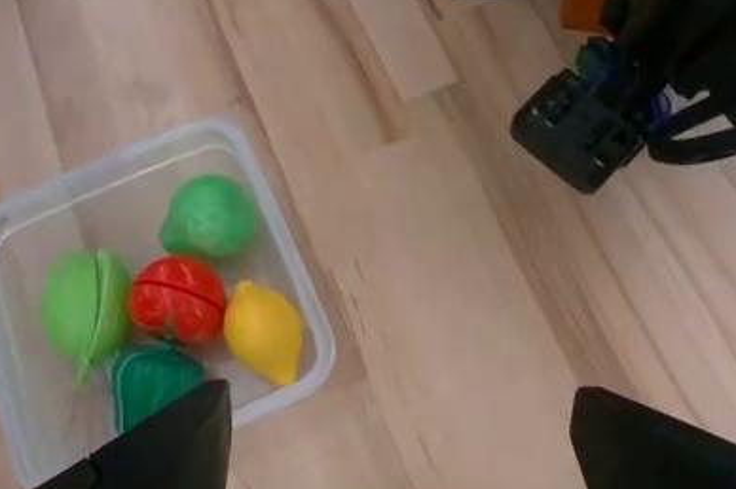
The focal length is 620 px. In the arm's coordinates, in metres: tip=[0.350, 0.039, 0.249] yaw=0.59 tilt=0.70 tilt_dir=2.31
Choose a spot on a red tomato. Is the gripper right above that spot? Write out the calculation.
Red tomato: at (179, 298)
Spot straight below the gripper: (414, 488)
Offset right in the image ≈ -0.121 m
Offset up in the image ≈ 0.094 m
Image right, in the arm's axes = (cos(yaw), sin(yaw)) = (cos(0.59), sin(0.59)) = (0.831, 0.556)
Image up, in the arm's axes = (-sin(yaw), cos(yaw)) = (-0.556, 0.831)
Move = offset right * image right + offset up * image up = -0.121 * (0.831, 0.556) + 0.094 * (-0.556, 0.831) = (-0.153, 0.011) m
Target = tip + move = (0.350, 0.039) + (-0.153, 0.011) = (0.197, 0.050) m
Distance to move = sqrt((-0.153)^2 + 0.011^2) = 0.153 m
Lined up (within 0.02 m)? 0.153 >= 0.02, so no
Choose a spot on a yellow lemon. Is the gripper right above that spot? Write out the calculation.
Yellow lemon: at (262, 323)
Spot straight below the gripper: (414, 488)
Offset right in the image ≈ -0.079 m
Offset up in the image ≈ 0.084 m
Image right, in the arm's axes = (cos(yaw), sin(yaw)) = (cos(0.59), sin(0.59)) = (0.831, 0.556)
Image up, in the arm's axes = (-sin(yaw), cos(yaw)) = (-0.556, 0.831)
Move = offset right * image right + offset up * image up = -0.079 * (0.831, 0.556) + 0.084 * (-0.556, 0.831) = (-0.112, 0.026) m
Target = tip + move = (0.350, 0.039) + (-0.112, 0.026) = (0.238, 0.065) m
Distance to move = sqrt((-0.112)^2 + 0.026^2) = 0.115 m
Lined up (within 0.02 m)? 0.115 >= 0.02, so no
